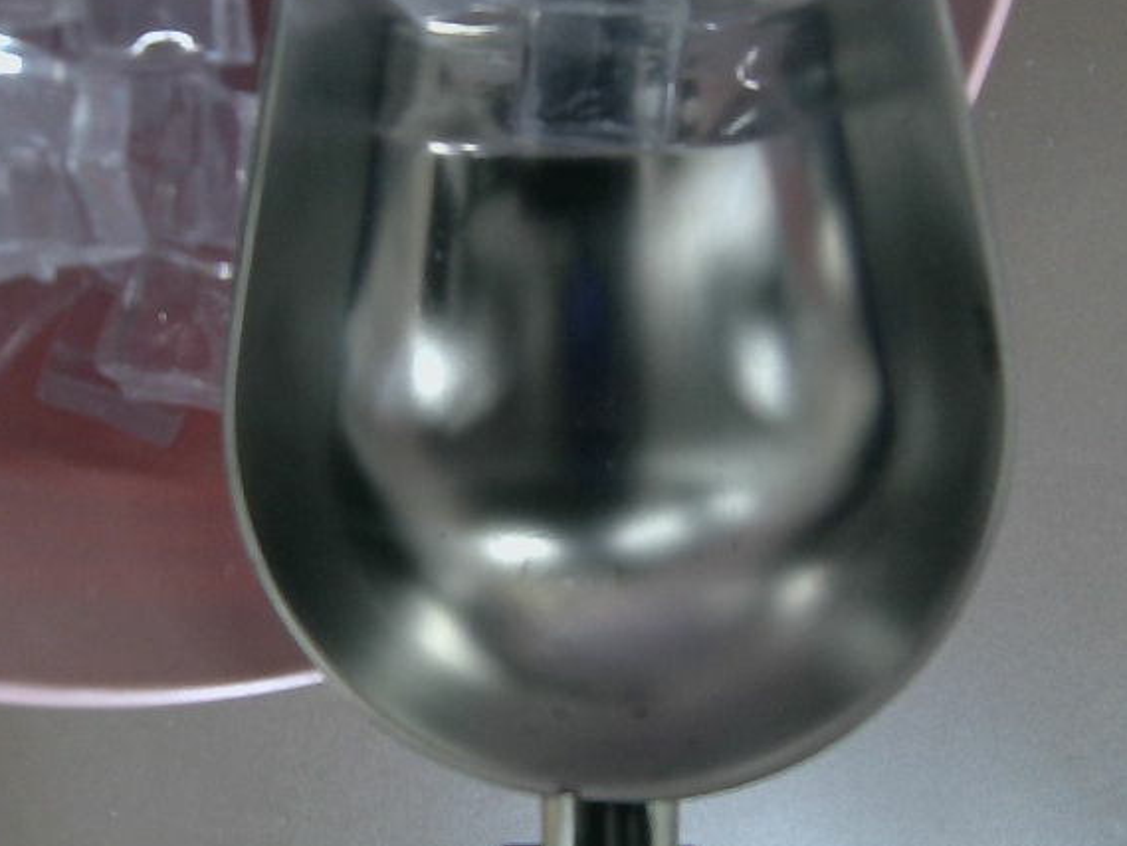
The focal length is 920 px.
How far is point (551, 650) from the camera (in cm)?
12.2
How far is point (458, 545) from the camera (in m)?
0.128
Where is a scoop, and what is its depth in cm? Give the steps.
Pixel: (616, 518)
Opposite edges: (230, 400), (1003, 400)
Span in the image = 1003 - 230 = 773 px
True span ~ 9.9 cm
Distance = focal length * true span / span in the image = 920 * 9.9 / 773 = 11.8 cm
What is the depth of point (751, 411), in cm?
13.3
